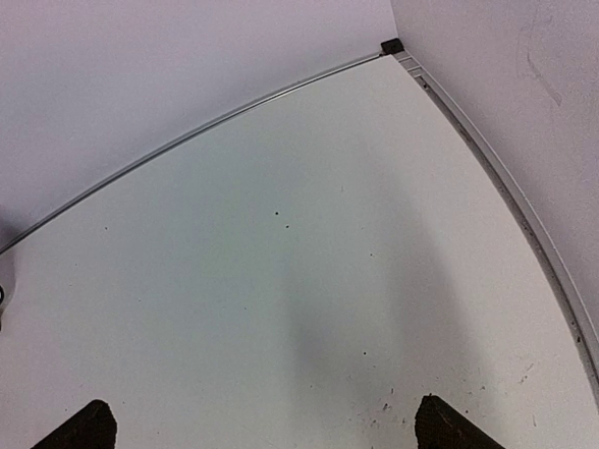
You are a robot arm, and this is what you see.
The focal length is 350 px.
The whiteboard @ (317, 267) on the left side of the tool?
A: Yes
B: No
B
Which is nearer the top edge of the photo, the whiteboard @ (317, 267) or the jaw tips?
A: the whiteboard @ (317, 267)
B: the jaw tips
A
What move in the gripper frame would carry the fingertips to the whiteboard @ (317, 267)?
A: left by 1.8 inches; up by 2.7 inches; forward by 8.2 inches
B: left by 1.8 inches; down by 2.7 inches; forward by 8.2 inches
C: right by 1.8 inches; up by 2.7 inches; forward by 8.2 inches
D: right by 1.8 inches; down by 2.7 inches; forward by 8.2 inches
D
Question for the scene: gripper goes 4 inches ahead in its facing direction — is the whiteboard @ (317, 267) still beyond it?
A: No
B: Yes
B
